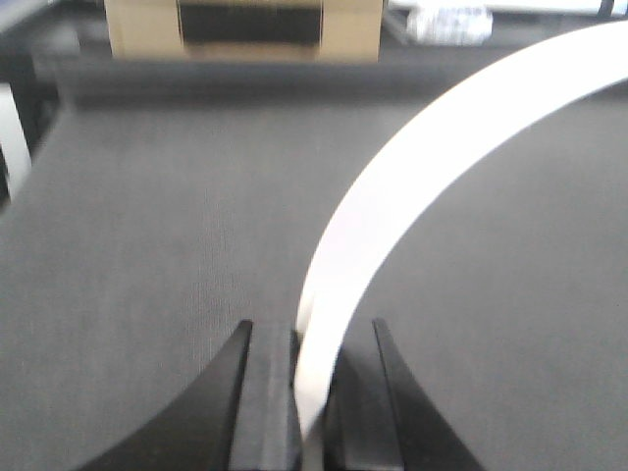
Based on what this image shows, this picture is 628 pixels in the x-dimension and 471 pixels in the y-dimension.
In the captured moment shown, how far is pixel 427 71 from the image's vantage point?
87.1 cm

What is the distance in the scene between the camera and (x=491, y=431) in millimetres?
360

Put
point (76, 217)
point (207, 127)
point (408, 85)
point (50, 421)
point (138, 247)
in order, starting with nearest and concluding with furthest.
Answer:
point (50, 421)
point (138, 247)
point (76, 217)
point (207, 127)
point (408, 85)

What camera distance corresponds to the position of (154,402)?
0.37 m

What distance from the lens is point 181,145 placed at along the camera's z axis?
2.350 feet

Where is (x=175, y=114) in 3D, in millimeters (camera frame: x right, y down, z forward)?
(-210, -164, 801)

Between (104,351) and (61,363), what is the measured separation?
0.03m

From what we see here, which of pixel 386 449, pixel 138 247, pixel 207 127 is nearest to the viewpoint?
pixel 386 449

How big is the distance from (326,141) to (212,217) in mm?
261

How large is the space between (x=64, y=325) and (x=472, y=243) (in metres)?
0.43

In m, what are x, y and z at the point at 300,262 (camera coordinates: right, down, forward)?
(-0.002, 0.052, 0.510)

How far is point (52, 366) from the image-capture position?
392 mm

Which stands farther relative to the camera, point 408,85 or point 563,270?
point 408,85

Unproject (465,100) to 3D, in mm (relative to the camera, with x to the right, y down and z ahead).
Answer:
(31, -21, 92)

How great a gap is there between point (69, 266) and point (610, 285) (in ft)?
1.82

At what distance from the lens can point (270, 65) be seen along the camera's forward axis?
81.5 cm

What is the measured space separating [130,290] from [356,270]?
414 mm

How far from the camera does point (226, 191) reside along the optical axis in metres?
0.62

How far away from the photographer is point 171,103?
2.709ft

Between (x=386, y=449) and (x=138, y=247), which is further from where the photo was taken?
(x=138, y=247)

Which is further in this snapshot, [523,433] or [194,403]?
[523,433]

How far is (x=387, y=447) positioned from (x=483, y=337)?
1.310 feet

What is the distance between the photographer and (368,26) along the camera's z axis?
0.84 m
